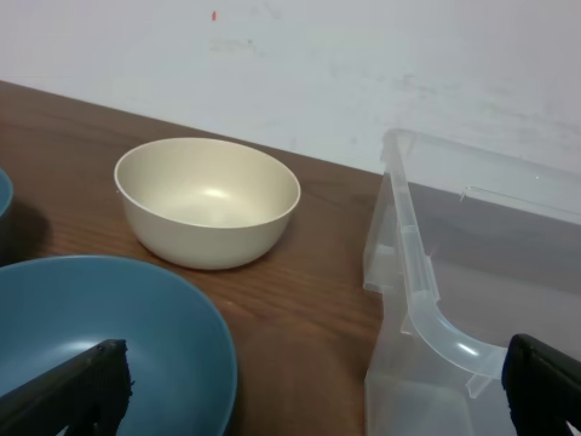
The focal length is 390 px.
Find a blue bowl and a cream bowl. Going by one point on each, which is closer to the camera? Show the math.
Blue bowl: at (13, 320), depth ~ 24.1 cm
Cream bowl: at (211, 193), depth ~ 43.9 cm
Depths: 24.1 < 43.9
Closer: blue bowl
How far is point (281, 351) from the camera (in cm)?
29.8
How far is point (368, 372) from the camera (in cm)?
29.6
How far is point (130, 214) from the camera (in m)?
0.326
